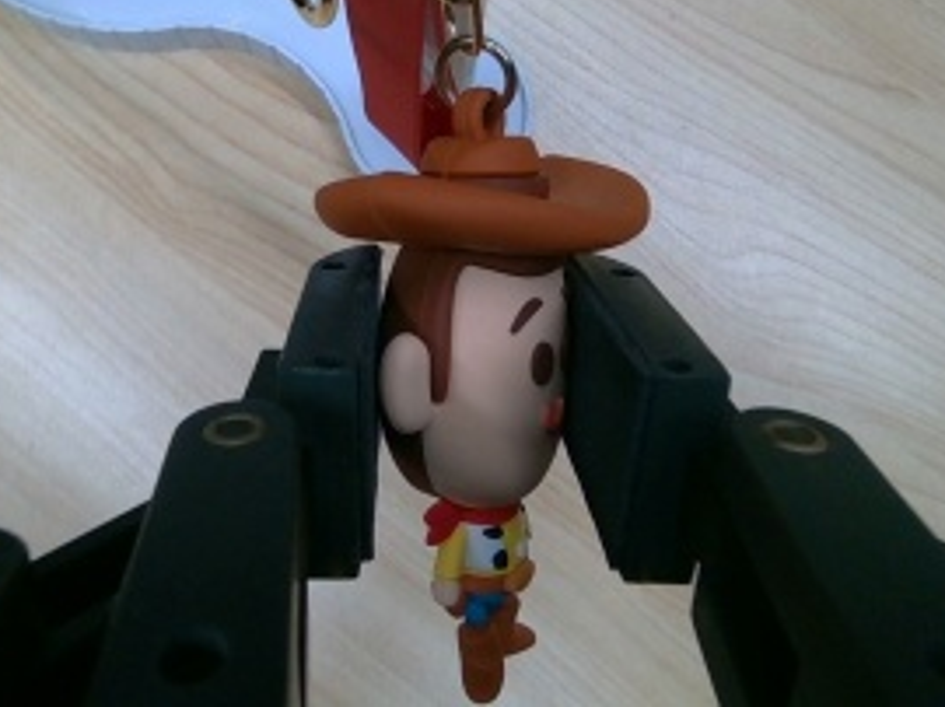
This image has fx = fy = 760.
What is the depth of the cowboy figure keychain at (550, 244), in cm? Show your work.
Real span ≈ 3.3 cm
Endpoints: (385, 293), (644, 217)
Span in pixels = √((644 - 385)² + (293 - 217)²) = 270 px
Distance from the camera = focal length × real span / span in pixels = 760 × 3.3 / 270 = 9.3 cm
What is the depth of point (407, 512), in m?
0.236
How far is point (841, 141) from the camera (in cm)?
24.3
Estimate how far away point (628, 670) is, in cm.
23.2
